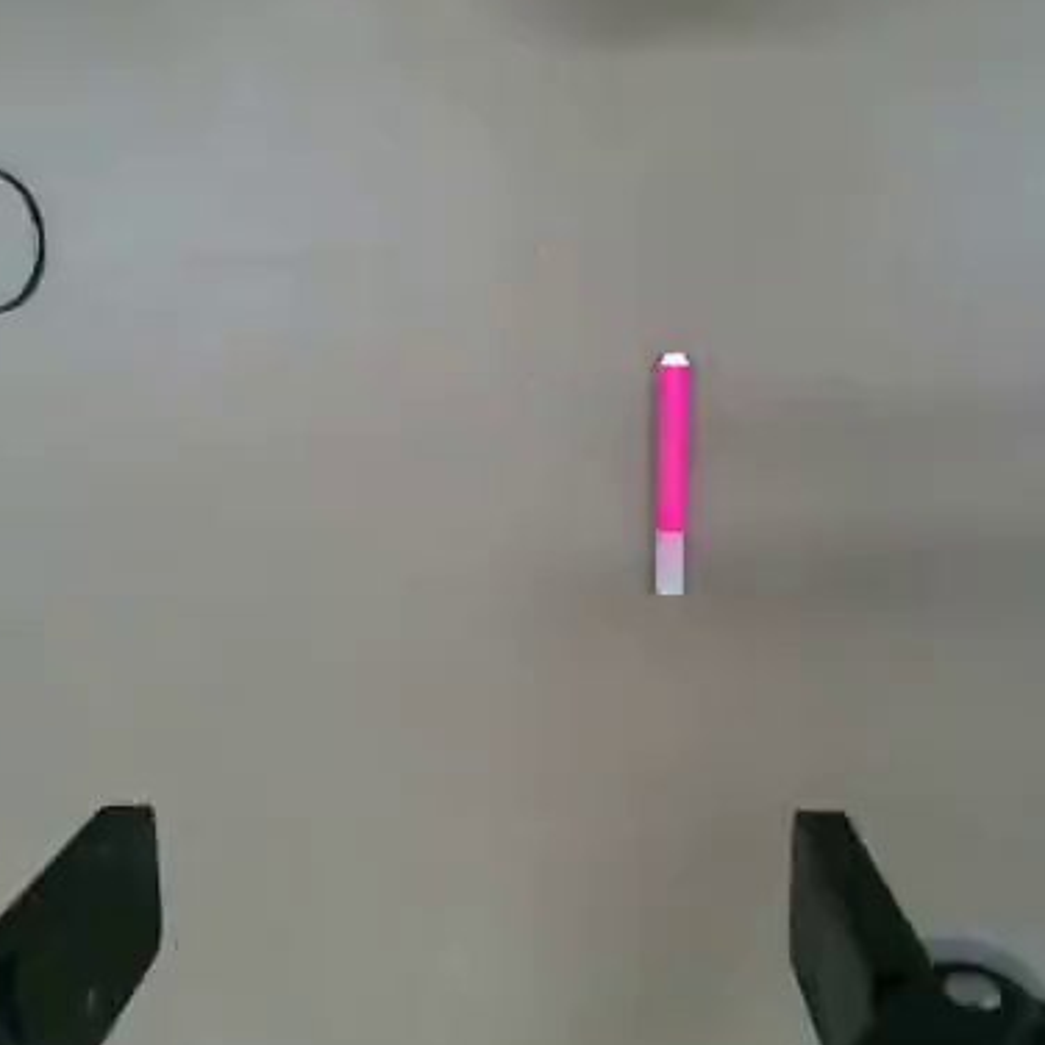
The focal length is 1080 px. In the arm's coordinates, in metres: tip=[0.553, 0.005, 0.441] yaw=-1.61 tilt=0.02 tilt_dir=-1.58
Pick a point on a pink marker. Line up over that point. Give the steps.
Pink marker: at (673, 371)
Where the gripper would land: (523, 467)
Gap right in the picture: about 0.081 m
Gap up in the picture: about 0.053 m
Picture right, in the arm's axes = (cos(yaw), sin(yaw)) = (cos(-1.61), sin(-1.61)) = (-0.039, -0.999)
Picture up, in the arm's axes = (-sin(yaw), cos(yaw)) = (0.999, -0.039)
Move = gap right * picture right + gap up * picture up = 0.081 * (-0.039, -0.999) + 0.053 * (0.999, -0.039) = (0.050, -0.083) m
New position = tip + move = (0.553, 0.005) + (0.050, -0.083) = (0.603, -0.078) m
Length of the move = sqrt(0.050^2 + (-0.083)^2) = 0.097 m
Lined up already (within 0.02 m)? 0.097 >= 0.02, so no
